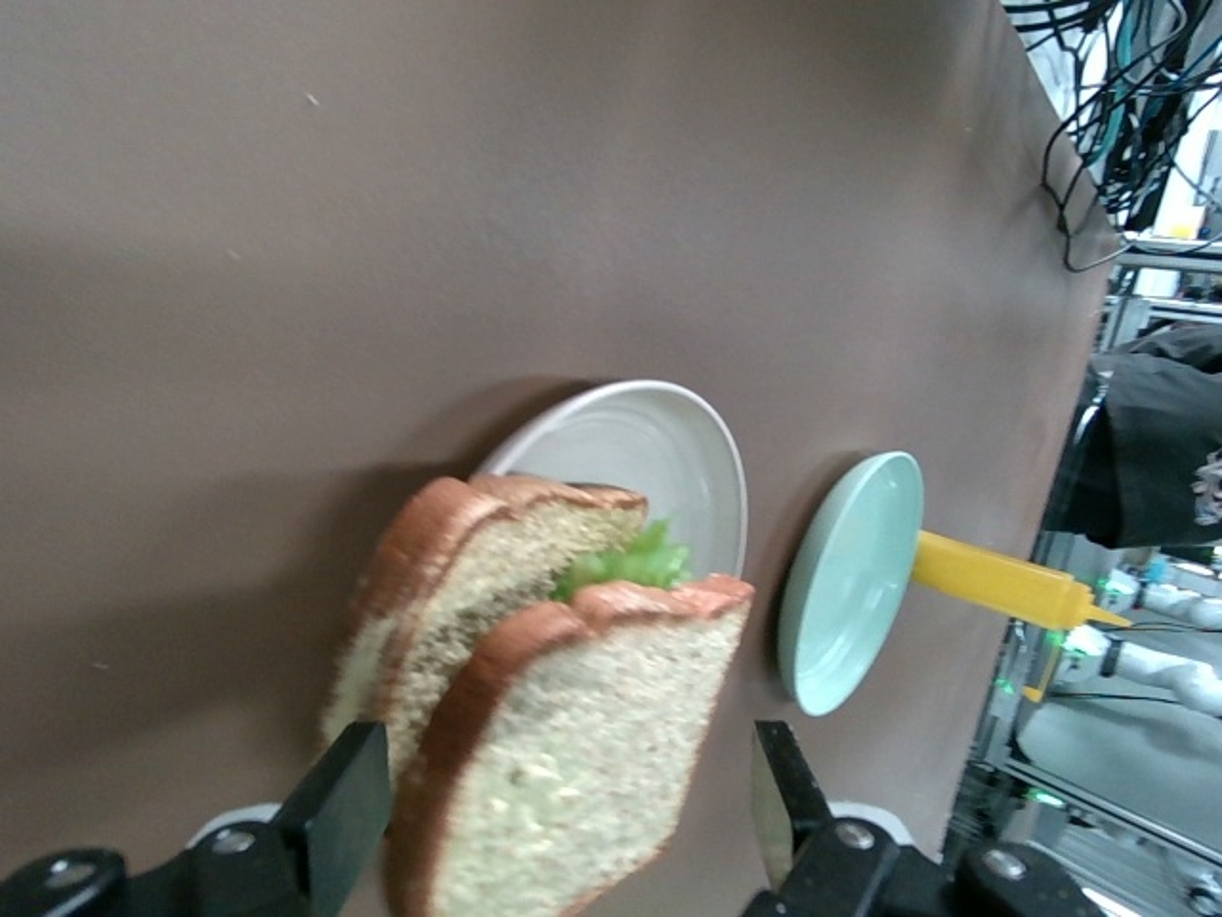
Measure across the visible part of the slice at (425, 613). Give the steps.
Actual span ≈ 9.1 cm
Endpoints: (325, 713), (557, 483)
Span in the image = √((557 - 325)² + (713 - 483)²) = 327 px
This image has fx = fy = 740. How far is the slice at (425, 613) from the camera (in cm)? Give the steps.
Depth = focal length × actual span / span in the image = 740 × 9.1 / 327 = 20.6 cm
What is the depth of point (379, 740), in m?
0.149
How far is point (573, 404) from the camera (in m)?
0.247
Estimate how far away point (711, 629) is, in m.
0.260
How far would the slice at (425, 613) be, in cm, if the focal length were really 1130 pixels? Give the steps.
Depth = focal length × actual span / span in the image = 1130 × 9.1 / 327 = 31.4 cm
